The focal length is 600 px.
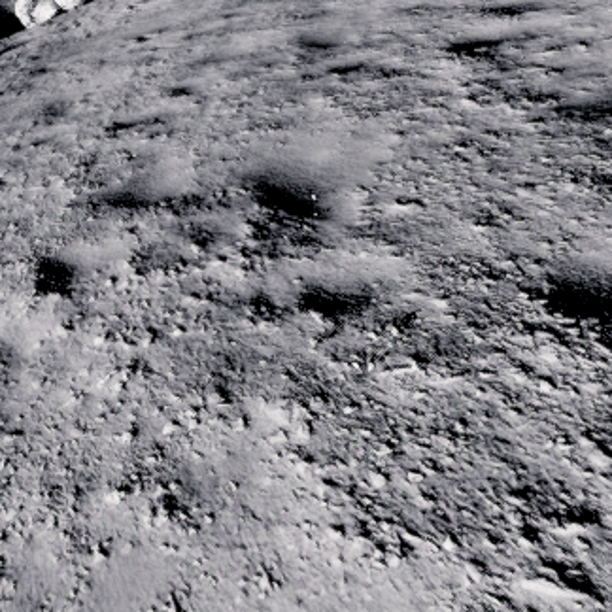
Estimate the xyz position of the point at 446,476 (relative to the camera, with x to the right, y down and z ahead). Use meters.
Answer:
(0.54, 0.67, 2.68)

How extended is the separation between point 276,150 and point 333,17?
4255 mm

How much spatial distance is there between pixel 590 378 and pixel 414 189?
6.33 feet

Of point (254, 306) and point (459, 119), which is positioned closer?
point (254, 306)

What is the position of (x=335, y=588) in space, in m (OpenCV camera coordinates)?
(0.08, 1.01, 2.41)

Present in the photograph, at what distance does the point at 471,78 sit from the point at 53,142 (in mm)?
5108

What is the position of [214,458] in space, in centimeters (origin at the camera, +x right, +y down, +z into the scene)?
(-45, 70, 294)

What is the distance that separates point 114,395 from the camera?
3.39m

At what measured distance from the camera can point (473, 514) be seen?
8.34 ft

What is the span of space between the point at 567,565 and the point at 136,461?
5.97ft

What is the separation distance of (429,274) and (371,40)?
15.7 ft

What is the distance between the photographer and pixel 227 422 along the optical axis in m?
3.10

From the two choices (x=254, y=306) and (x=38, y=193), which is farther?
(x=38, y=193)

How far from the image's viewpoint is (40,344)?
3891 millimetres

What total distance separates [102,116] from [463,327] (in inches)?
247

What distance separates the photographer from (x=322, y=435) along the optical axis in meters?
2.94

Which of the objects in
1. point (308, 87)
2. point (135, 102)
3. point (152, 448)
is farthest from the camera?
point (135, 102)

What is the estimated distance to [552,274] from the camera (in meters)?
3.47

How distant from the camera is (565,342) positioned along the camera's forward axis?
3097 mm

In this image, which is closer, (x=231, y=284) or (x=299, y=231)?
(x=231, y=284)

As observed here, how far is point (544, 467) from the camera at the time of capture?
2639 mm

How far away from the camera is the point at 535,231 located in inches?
149

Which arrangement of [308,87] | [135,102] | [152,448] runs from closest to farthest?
[152,448] < [308,87] < [135,102]
